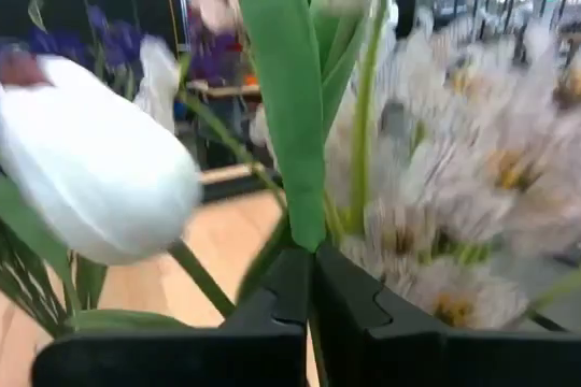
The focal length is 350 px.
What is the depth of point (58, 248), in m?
0.21
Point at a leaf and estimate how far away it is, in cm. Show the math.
Pixel: (283, 38)
Edges: (269, 127), (321, 115)
Apparent size = √((321 - 269)² + (127 - 115)²) = 53 px
Physical size ≈ 1.6 cm
Depth = focal length · physical size / apparent size = 350 · 1.6 / 53 = 10.6 cm
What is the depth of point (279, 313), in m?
0.06
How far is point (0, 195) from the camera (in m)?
0.19
